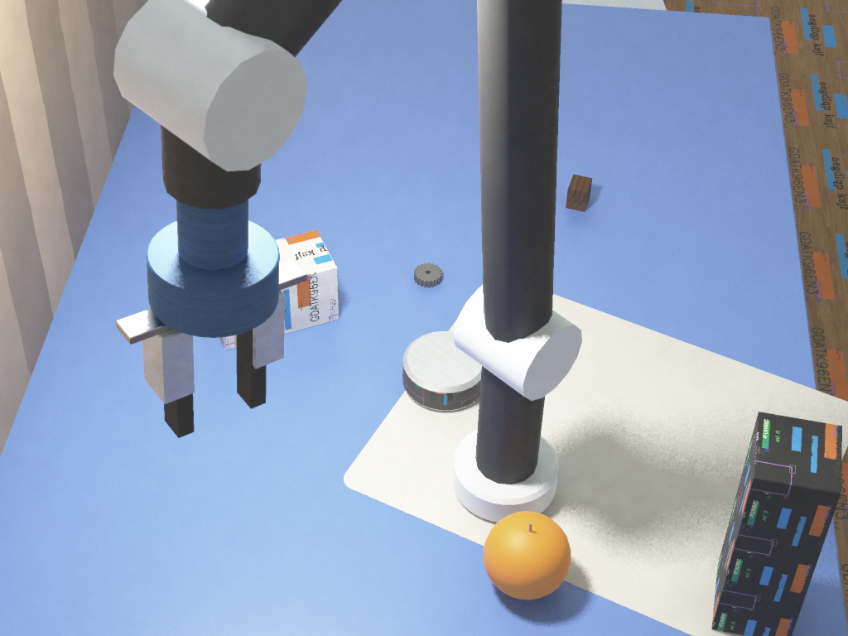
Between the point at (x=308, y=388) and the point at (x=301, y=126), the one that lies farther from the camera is the point at (x=301, y=126).
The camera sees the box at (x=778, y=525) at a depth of 120 centimetres.
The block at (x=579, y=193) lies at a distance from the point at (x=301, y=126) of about 36 centimetres.
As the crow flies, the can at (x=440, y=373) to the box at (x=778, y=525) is 40 centimetres.
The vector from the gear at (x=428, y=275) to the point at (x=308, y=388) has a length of 20 centimetres.
